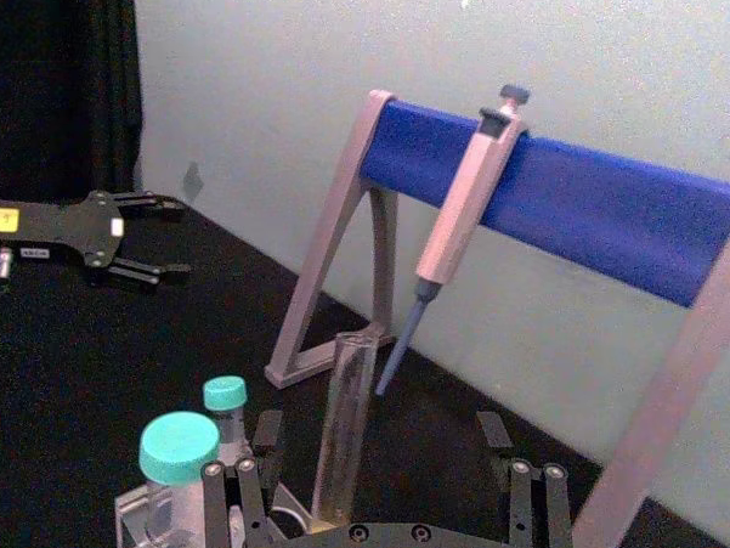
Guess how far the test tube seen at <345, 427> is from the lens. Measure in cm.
20.4
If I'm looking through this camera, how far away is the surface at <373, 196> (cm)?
45.1
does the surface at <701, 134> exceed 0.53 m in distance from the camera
no
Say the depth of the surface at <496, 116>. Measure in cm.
29.4
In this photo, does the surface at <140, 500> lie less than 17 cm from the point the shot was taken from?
no
